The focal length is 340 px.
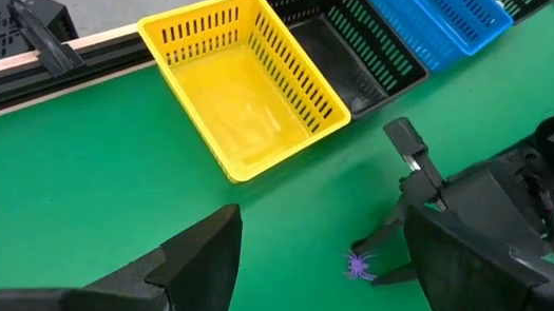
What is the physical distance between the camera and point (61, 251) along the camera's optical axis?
0.794 ft

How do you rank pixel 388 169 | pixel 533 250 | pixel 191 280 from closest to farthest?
pixel 191 280 < pixel 533 250 < pixel 388 169

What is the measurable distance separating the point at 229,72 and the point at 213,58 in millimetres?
19

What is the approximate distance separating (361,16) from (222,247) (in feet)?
1.09

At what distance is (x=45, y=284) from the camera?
0.760ft

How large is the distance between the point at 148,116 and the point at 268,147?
4.17 inches

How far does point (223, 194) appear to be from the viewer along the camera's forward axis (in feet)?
0.94

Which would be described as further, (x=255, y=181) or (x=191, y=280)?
(x=255, y=181)

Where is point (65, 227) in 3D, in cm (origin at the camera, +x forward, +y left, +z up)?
(24.9, 15.1, -5.2)

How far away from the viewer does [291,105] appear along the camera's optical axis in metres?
0.32

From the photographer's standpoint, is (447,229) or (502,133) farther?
(502,133)

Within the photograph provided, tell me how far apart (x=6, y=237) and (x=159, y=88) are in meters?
0.16

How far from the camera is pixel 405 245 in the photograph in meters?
0.31

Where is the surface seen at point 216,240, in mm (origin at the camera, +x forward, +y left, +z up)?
(81, 14, -20)

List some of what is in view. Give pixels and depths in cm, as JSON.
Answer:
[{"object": "yellow bin", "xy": [242, 79], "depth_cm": 32.6}]

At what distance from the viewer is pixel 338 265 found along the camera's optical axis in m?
0.28

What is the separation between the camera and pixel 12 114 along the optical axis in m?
0.27

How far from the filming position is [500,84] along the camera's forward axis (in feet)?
1.41
